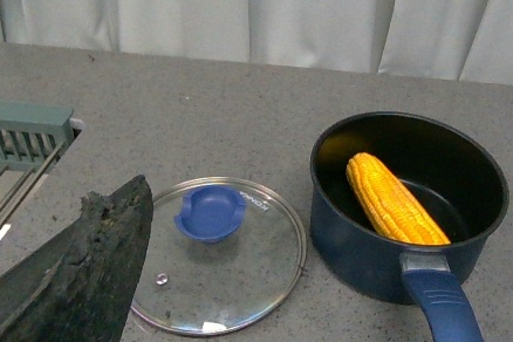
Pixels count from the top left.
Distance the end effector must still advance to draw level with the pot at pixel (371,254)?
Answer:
0.176m
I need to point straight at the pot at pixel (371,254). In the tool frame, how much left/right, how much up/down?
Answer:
Right: 0.045m; down: 0.210m
